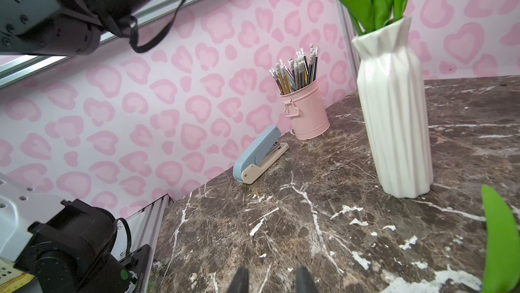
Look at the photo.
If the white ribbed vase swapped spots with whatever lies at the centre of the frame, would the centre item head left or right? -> right
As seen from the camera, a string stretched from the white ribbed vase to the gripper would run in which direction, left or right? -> left
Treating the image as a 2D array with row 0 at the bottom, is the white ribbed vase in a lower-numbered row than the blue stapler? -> no
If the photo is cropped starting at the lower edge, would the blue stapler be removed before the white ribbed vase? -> yes
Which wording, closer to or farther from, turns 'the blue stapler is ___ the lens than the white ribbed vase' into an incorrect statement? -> closer to
